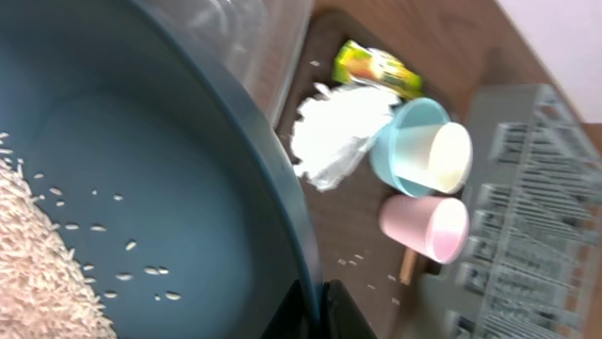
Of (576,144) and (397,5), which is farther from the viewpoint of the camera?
(576,144)

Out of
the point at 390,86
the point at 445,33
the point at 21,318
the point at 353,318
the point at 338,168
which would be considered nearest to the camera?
the point at 353,318

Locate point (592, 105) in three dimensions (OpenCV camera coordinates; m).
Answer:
(0.690, -0.152, 0.786)

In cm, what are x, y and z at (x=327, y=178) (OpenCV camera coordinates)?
(2.9, 1.0, 37.3)

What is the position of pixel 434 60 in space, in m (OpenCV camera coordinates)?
(0.191, -0.156, 0.489)

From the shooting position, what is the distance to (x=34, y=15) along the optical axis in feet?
0.393

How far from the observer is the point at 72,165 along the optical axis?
0.150 m

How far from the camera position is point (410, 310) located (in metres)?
0.516

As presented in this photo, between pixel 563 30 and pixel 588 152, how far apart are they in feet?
0.794

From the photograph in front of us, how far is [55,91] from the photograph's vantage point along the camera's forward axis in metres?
0.137

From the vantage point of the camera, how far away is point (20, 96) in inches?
5.49

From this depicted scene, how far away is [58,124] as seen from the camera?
0.144 m

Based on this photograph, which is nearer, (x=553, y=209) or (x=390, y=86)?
(x=390, y=86)

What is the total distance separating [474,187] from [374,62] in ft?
0.828

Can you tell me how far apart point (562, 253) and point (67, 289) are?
2.869 feet

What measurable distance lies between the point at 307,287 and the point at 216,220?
0.068 m

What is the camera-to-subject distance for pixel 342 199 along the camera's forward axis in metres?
0.412

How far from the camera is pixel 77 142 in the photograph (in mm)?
146

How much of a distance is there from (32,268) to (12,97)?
73mm

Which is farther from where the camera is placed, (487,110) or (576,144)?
(576,144)

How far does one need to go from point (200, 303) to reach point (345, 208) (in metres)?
0.289

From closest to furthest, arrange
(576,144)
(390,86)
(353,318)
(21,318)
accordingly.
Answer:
(353,318)
(21,318)
(390,86)
(576,144)

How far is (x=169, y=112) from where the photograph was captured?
12.6 centimetres
